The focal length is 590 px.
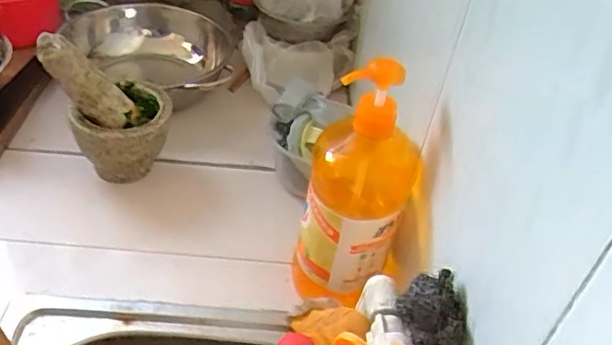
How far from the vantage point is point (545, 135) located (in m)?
0.365

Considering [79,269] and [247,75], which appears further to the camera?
[247,75]

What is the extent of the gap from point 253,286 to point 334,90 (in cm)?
39.1

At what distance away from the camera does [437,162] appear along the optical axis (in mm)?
512

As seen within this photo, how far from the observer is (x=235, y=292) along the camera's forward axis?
2.140 ft

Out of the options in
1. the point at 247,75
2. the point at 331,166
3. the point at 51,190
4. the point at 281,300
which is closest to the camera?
the point at 331,166

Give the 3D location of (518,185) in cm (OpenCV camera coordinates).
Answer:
(13.7, 0.8, 40.0)

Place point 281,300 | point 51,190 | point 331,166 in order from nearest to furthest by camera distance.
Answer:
point 331,166 → point 281,300 → point 51,190

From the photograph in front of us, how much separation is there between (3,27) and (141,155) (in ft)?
1.168

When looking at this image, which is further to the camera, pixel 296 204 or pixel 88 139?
pixel 296 204

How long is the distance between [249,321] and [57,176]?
12.85 inches

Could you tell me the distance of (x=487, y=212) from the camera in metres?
0.435

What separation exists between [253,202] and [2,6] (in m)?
0.489

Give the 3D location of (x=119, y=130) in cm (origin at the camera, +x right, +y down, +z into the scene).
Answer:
(-21.3, -4.8, 65.5)

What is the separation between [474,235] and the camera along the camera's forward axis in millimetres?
445

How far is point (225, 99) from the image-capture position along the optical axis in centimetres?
92.7

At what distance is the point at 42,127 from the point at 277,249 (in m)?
0.351

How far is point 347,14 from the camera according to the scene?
0.897 metres

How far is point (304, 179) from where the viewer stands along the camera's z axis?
0.736 metres

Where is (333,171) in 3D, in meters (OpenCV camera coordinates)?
(0.024, -0.001, 0.540)

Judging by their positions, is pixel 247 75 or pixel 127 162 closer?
pixel 127 162

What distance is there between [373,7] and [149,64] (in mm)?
379

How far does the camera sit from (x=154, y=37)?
935 mm
